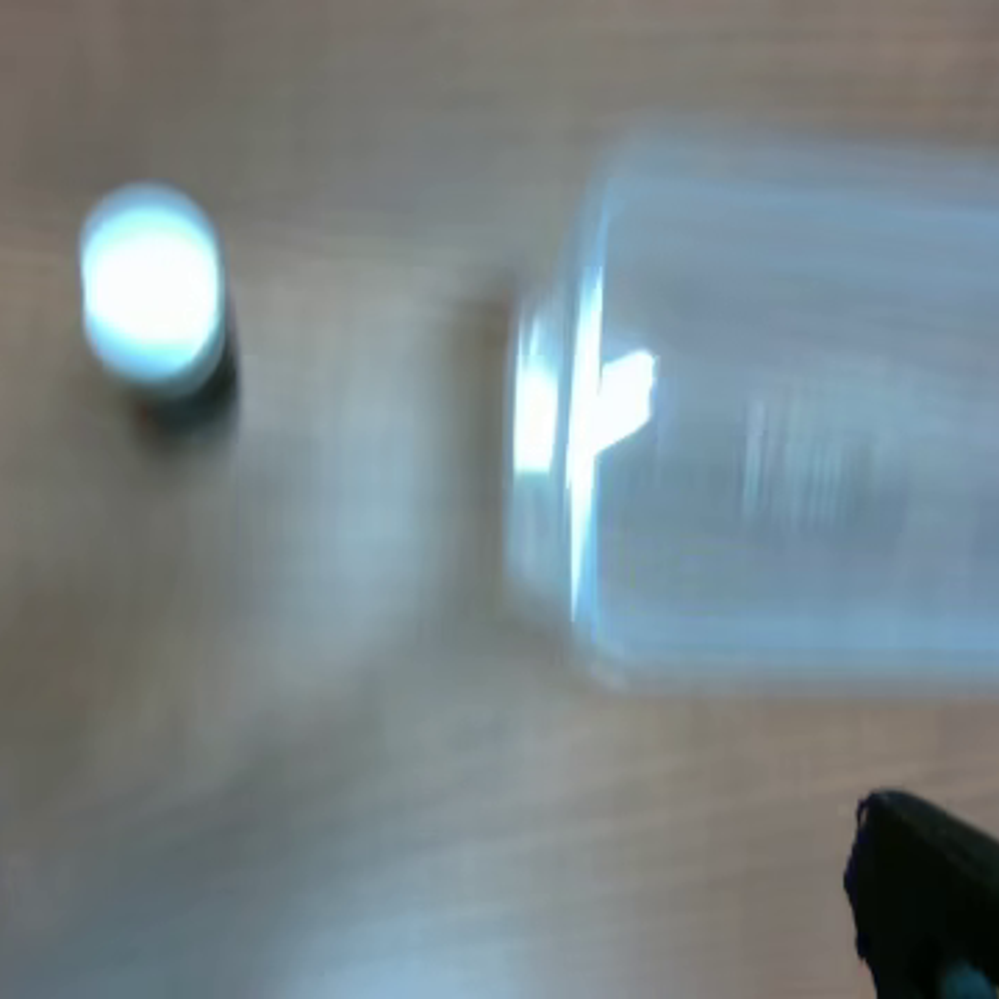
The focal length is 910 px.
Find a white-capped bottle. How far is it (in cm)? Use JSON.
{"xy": [156, 278], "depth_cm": 18.5}
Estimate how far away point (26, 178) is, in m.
0.289
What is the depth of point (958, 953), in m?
0.077
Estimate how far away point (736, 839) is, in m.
0.323
